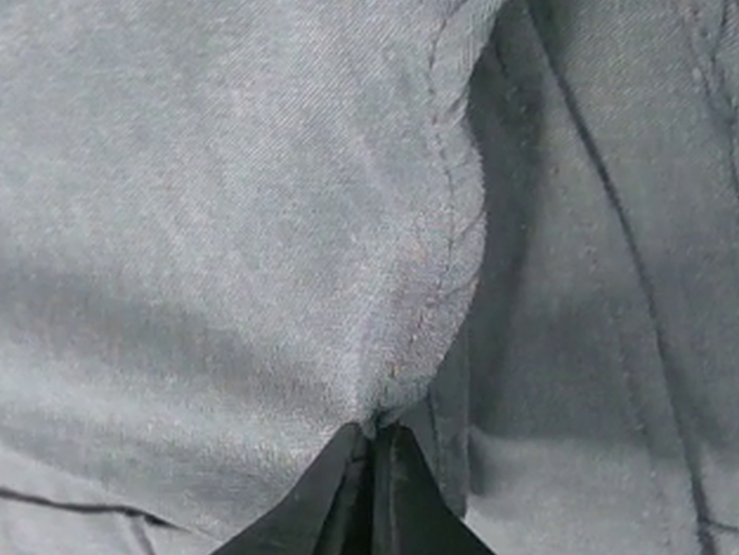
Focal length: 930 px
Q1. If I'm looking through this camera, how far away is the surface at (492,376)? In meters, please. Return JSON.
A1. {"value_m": 0.141}

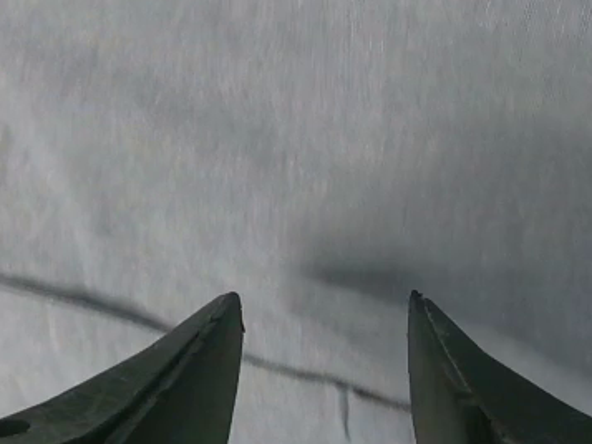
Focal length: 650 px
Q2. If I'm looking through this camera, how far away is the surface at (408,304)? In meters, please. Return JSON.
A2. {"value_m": 0.161}

